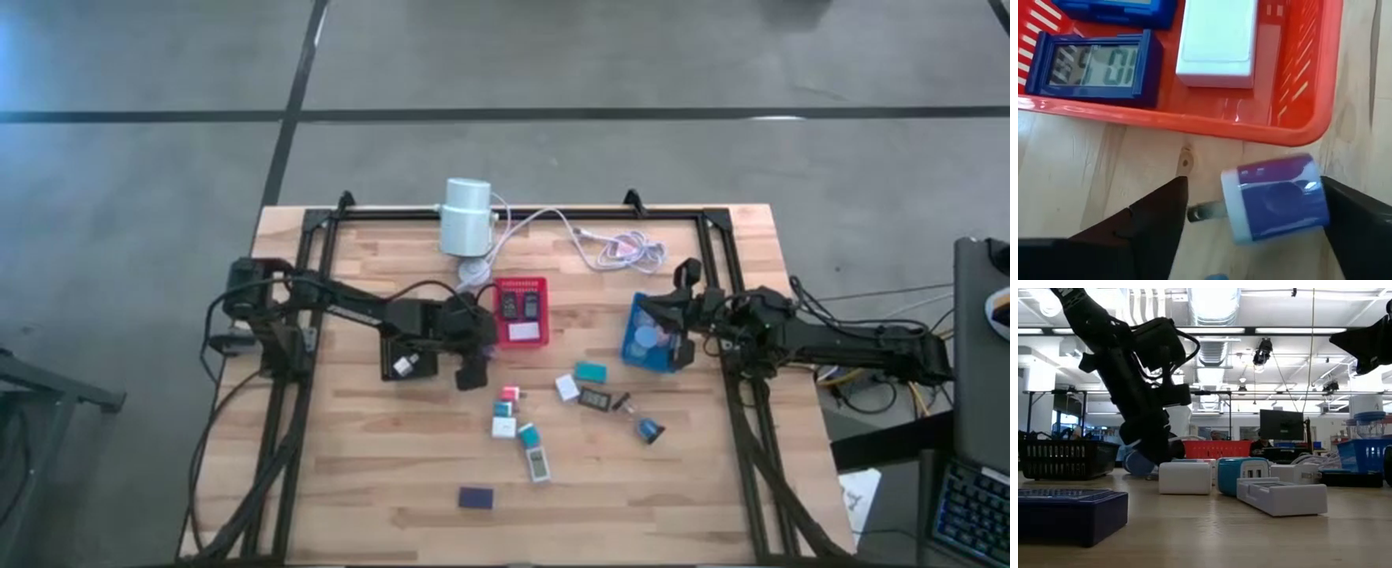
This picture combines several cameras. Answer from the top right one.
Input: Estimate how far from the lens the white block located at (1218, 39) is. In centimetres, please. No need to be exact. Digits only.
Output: 11
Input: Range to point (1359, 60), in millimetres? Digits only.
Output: 114
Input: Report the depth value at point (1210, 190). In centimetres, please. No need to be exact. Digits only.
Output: 12
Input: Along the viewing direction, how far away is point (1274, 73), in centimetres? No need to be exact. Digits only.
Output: 12
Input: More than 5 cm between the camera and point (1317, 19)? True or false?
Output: true
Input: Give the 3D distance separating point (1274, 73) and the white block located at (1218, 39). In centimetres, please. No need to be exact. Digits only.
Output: 3
